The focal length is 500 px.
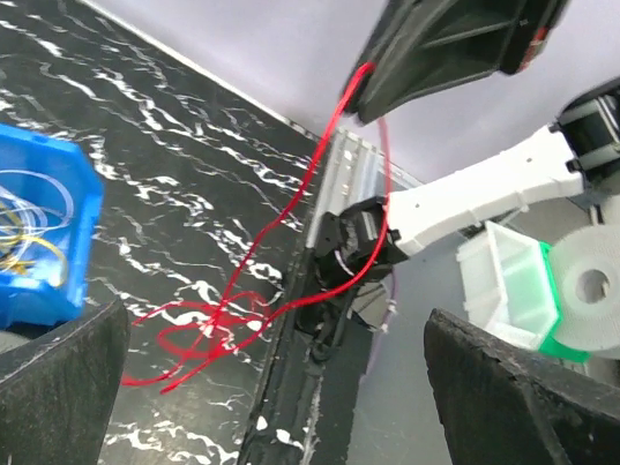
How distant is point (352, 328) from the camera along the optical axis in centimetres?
67.0

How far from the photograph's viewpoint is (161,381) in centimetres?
50.3

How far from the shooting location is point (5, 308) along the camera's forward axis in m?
0.398

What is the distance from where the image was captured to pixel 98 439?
4.78 inches

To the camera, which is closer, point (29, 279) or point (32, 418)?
point (32, 418)

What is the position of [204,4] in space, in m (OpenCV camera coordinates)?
(-0.154, -0.334, 0.732)

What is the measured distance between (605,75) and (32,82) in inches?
30.00

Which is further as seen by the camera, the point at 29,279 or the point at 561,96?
the point at 561,96

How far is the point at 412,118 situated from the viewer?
0.824 metres

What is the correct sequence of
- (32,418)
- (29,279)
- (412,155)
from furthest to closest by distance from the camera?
(412,155)
(29,279)
(32,418)

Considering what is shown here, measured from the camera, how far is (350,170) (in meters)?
0.834

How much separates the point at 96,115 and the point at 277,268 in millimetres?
301

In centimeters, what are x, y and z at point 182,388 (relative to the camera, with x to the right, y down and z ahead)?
(-13.4, 16.4, 51.2)

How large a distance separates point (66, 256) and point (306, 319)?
29.4 centimetres

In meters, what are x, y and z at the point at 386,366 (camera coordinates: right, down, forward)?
(0.102, 0.180, 0.670)

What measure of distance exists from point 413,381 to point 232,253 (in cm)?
30.2

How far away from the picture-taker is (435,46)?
0.688 feet

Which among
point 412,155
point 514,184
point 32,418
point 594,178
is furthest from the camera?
point 412,155

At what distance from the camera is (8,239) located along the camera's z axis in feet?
1.519

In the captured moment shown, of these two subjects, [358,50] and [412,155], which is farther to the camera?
[412,155]

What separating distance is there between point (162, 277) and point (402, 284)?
14.54 inches

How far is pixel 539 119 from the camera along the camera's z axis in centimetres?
78.9

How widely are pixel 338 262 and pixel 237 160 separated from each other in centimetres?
21.2
